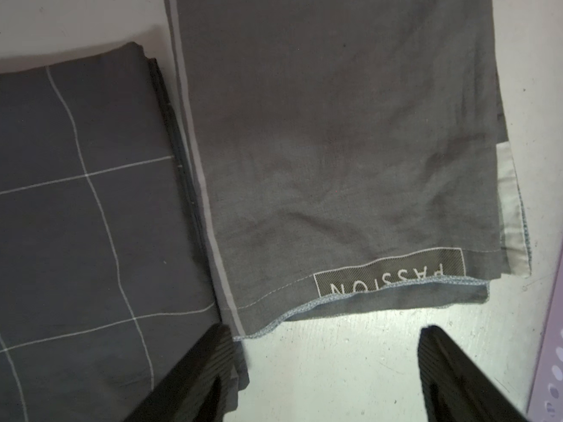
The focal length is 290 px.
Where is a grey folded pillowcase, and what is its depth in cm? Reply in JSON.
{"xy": [334, 105], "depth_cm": 18.9}
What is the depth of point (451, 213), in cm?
19.6
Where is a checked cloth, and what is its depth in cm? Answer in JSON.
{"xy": [46, 216], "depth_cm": 18.6}
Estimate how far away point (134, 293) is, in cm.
19.6
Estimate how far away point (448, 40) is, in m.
0.180
